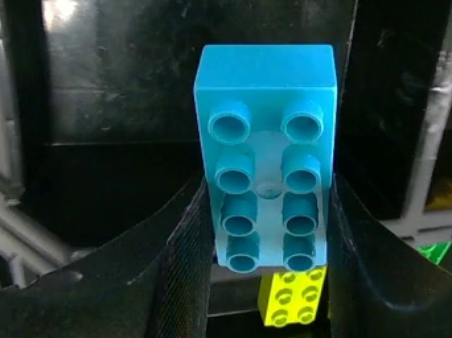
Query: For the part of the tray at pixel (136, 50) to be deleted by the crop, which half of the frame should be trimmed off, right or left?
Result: left
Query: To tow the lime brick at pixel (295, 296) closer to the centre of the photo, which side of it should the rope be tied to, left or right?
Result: left
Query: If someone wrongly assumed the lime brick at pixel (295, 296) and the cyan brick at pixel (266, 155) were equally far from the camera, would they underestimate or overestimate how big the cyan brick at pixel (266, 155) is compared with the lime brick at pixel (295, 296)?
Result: overestimate
